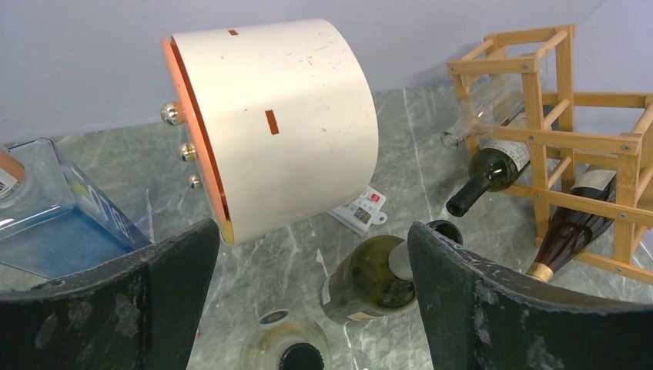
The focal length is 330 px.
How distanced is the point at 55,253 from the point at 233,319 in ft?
0.828

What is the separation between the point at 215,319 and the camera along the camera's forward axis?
0.434 metres

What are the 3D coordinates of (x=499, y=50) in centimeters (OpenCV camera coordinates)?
(28.4, -22.3, 53.7)

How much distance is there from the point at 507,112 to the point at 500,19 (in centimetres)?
22.3

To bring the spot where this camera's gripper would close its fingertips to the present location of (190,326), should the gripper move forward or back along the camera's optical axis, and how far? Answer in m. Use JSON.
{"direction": "back", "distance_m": 0.032}

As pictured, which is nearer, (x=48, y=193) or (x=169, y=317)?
(x=169, y=317)

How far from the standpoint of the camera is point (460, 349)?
91mm

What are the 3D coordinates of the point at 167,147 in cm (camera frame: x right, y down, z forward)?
(-25.2, -6.3, 52.7)

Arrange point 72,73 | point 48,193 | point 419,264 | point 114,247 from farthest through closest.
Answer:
point 72,73 > point 114,247 > point 48,193 > point 419,264

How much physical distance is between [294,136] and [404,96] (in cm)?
43.4

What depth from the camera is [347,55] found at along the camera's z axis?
1.101ft

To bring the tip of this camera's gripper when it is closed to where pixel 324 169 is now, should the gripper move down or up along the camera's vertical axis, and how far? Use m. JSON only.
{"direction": "up", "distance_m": 0.034}

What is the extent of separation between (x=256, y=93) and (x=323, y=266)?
11.28 inches

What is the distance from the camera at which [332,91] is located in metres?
0.318

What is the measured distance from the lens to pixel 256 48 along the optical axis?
1.035 ft

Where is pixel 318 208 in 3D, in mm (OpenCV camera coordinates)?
(-8, 24, 376)

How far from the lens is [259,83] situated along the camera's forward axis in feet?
0.977

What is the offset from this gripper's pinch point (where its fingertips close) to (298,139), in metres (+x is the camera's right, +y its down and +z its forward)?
(-0.019, -0.061, 0.157)

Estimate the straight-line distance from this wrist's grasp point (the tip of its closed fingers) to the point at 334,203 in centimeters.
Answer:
23.7

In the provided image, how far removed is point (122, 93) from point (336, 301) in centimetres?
42.4

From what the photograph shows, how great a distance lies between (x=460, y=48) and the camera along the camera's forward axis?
637 millimetres

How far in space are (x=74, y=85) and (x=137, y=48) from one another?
106mm

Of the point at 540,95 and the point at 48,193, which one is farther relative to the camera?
the point at 540,95

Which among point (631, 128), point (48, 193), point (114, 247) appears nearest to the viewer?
point (48, 193)

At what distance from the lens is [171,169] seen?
512 millimetres

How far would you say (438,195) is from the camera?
58.2 centimetres
